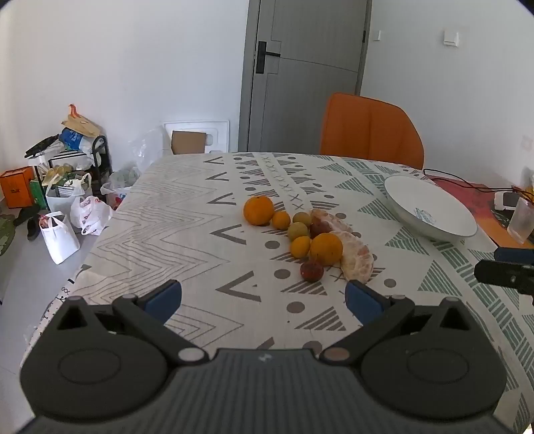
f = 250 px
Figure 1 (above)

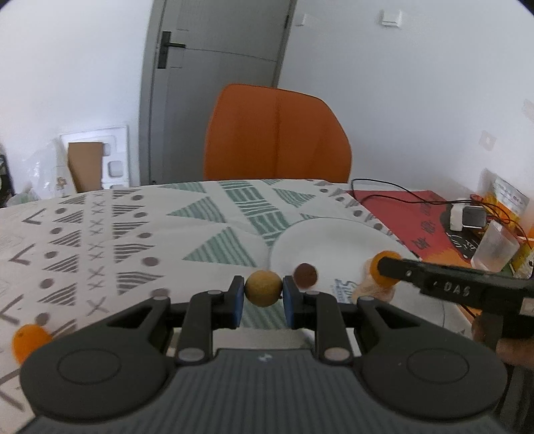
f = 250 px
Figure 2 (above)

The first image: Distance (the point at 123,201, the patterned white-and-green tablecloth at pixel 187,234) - 6.1 in
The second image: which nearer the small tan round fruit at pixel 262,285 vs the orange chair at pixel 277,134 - The small tan round fruit
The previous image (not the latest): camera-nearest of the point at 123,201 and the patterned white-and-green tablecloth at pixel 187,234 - The patterned white-and-green tablecloth at pixel 187,234
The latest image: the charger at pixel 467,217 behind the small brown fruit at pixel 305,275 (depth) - 8.5 in
